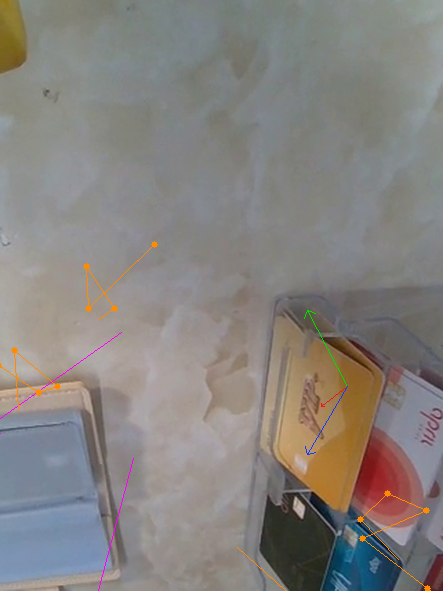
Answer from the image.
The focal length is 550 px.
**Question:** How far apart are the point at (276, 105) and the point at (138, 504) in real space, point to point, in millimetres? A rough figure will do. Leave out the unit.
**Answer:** 225

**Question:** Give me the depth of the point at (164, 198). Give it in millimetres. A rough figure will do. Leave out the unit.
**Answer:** 214

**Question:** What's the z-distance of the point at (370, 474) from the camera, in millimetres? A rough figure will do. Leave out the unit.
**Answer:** 241

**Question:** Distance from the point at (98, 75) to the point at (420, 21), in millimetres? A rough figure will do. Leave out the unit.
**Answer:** 113

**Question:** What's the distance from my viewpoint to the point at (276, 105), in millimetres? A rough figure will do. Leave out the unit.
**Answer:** 205

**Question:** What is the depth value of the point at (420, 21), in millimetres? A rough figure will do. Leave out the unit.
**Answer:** 200

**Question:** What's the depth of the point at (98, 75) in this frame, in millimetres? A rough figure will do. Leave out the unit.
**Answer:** 188

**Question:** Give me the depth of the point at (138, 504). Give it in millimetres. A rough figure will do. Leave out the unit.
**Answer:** 305

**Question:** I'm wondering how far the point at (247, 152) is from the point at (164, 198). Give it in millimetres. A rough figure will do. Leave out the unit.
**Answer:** 36

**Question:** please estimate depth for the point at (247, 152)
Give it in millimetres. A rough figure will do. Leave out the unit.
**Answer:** 212

